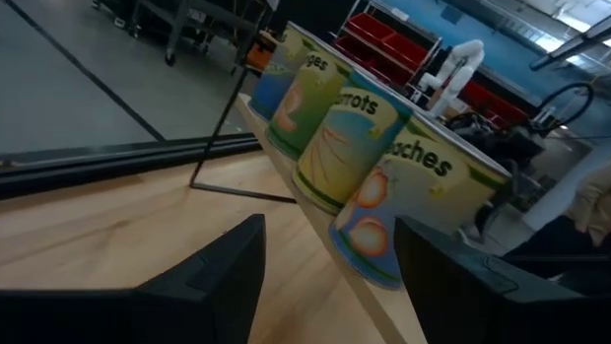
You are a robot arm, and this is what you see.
I'd like the distance from the camera to point (603, 114). Round it.
I'd estimate 335 cm.
Is point (203, 93) at less than 100 cm from the camera? Answer yes or no.
no
From where the camera sits, does point (279, 124) lie nearer than point (382, 33)? Answer yes or no.
yes
Depth reading at point (382, 263)? Round it.
I'd estimate 19 cm.
distance point (279, 124) and point (382, 263)
Round it.
17 cm or so.
Which of the two, point (179, 129) or point (119, 58), is further from the camera?
My answer is point (119, 58).
